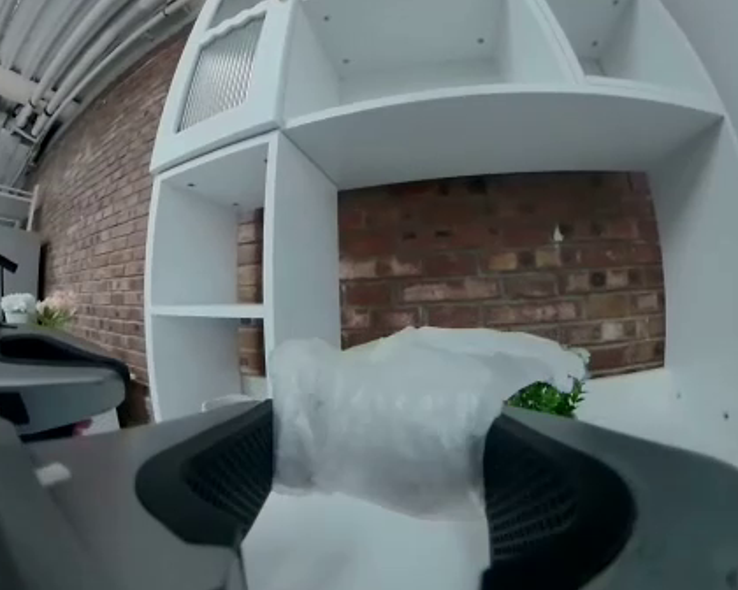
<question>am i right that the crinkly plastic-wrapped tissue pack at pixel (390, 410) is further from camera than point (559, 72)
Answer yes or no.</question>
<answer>No.</answer>
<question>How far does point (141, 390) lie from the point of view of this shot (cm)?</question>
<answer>That's 83.5 centimetres.</answer>
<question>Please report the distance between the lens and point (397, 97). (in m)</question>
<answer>0.276 metres.</answer>
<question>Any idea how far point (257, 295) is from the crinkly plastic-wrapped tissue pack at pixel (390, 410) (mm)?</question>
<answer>That's roughly 681 millimetres.</answer>
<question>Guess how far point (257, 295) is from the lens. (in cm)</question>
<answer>Looks like 68.4 centimetres.</answer>
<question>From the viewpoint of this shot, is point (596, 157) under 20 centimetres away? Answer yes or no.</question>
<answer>No.</answer>
